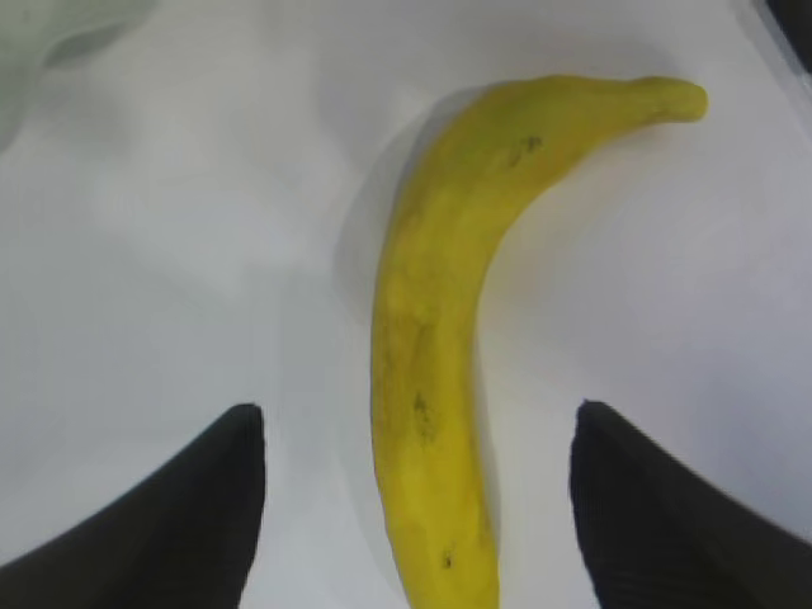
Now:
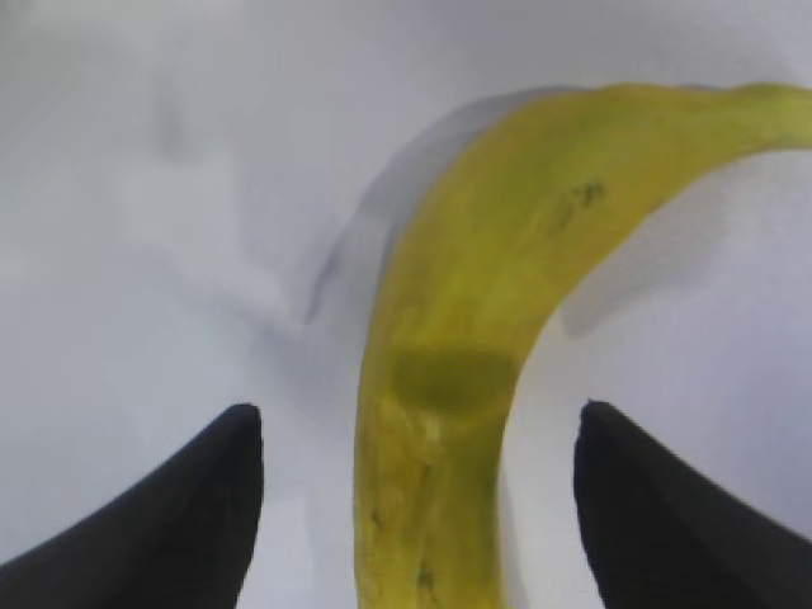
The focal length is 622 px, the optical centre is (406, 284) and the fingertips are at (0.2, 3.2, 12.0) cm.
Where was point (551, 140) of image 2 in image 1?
[505, 108]
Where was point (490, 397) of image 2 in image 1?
[467, 277]
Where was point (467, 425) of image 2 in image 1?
[451, 296]
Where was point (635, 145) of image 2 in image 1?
[560, 111]
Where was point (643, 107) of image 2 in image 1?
[568, 89]
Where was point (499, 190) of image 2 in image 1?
[471, 140]
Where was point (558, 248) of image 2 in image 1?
[511, 178]
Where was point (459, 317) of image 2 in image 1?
[445, 223]
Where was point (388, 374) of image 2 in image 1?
[396, 258]
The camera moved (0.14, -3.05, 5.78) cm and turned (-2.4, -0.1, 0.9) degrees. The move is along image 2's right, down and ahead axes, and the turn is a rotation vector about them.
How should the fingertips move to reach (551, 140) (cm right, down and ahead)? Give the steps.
Match in image 1: (505, 108)
Lens distortion: small
Corrected for the turn = (505, 108) rotated by (2.4, 0.1, -0.9) degrees = (504, 78)
Shift in y = 78 - 140 = -62 px
Pixels from centre = 78 - 284 = -206 px
Depth = (focal length × move down - pixels from centre × move ahead) / shift = (622 × (-3.05) - (-206) × 5.78) / (-62) = (-1897.1 - (-1190.68)) / (-62) = -706.42 / (-62) = 11.4 cm
Right of the camera = (x - centre x) × depth / focal length = (551 - 406) × 11.4 / 622 = 2.7 cm
Down from the camera = (y - centre y) × depth / focal length = (140 - 284) × 11.4 / 622 = -2.6 cm
From the fingertips = (right, down, depth) - fingertips = (2.7, -2.6, 11.4) - (0.2, 3.2, 12.0) = (2.5, -5.8, -0.6) cm
If I closed now, would that point be between the fingertips? no
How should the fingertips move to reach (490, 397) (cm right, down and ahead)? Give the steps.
Match in image 1: (467, 277)
Lens distortion: small
Corrected for the turn = (467, 277) rotated by (2.4, 0.1, -0.9) degrees = (468, 250)
Shift in y = 250 - 397 = -147 px
Pixels from centre = 250 - 284 = -34 px
Depth = (focal length × move down - pixels from centre × move ahead) / shift = (622 × (-3.05) - (-34) × 5.78) / (-147) = (-1897.1 - (-196.52)) / (-147) = -1700.58 / (-147) = 11.6 cm
Right of the camera = (x - centre x) × depth / focal length = (490 - 406) × 11.6 / 622 = 1.6 cm
Down from the camera = (y - centre y) × depth / focal length = (397 - 284) × 11.6 / 622 = 2.1 cm
From the fingertips = (right, down, depth) - fingertips = (1.6, 2.1, 11.6) - (0.2, 3.2, 12.0) = (1.4, -1.1, -0.4) cm
If I closed now, would that point be between the fingertips? maybe
